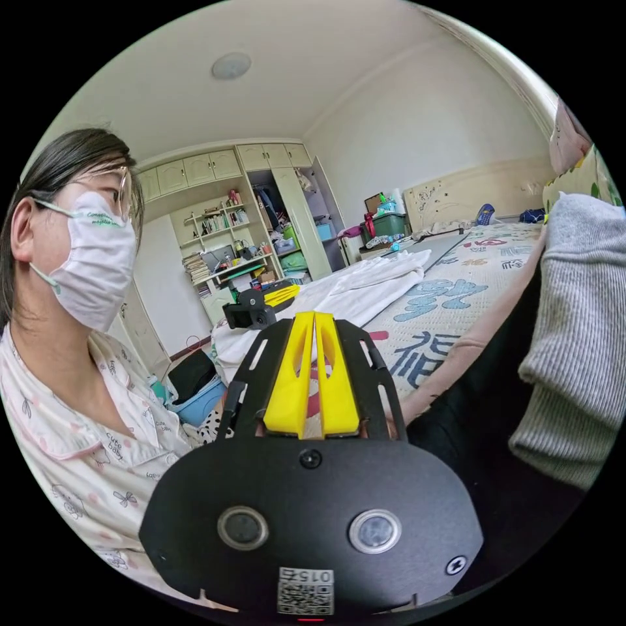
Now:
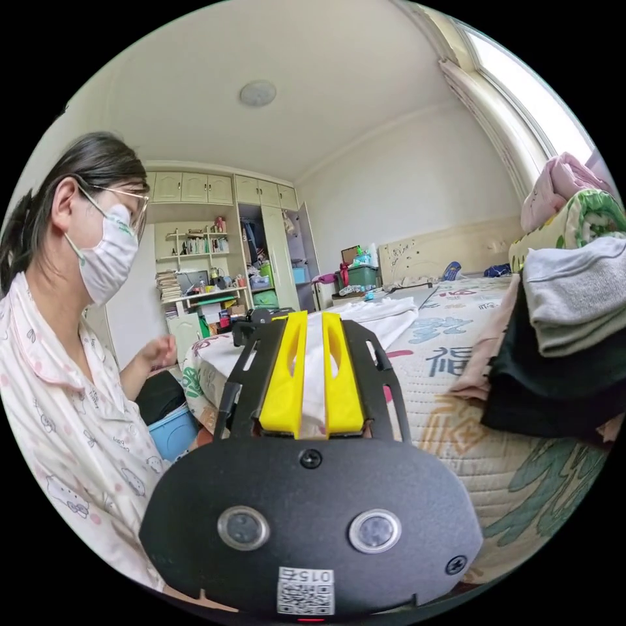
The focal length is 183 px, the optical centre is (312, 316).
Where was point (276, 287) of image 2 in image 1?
[302, 248]
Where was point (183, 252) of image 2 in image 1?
[204, 233]
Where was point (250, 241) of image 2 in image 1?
[267, 207]
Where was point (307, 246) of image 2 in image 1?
[328, 200]
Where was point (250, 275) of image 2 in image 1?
[274, 241]
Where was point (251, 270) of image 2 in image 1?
[274, 236]
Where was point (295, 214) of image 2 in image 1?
[310, 169]
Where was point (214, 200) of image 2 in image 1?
[221, 176]
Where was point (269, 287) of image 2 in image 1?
[295, 249]
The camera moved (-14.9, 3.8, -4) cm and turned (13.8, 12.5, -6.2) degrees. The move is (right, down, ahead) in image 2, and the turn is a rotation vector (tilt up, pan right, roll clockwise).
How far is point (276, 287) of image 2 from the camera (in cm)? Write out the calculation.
Match in image 1: (302, 248)
Lens distortion: small
Corrected for the turn = (302, 248) rotated by (-13.8, -12.5, 6.2) degrees = (268, 291)
Disparity in x = 268 - 276 = -8 px, too small to triangulate
Estimated depth ≈ 366.4 cm
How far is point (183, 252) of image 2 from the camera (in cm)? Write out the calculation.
Match in image 1: (204, 233)
Lens distortion: too large to triangulate
Estimated depth ≈ 293.2 cm
